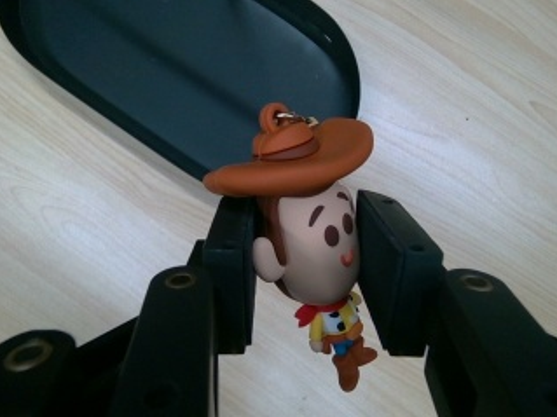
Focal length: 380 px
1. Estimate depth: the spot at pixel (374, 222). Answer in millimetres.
approx. 90 mm
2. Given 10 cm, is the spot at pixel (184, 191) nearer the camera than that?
no
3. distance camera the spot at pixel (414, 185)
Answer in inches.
approx. 11.9 in
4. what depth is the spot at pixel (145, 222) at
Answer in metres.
approx. 0.303 m
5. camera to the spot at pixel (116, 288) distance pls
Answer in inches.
approx. 11.9 in
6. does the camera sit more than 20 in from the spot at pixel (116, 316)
no
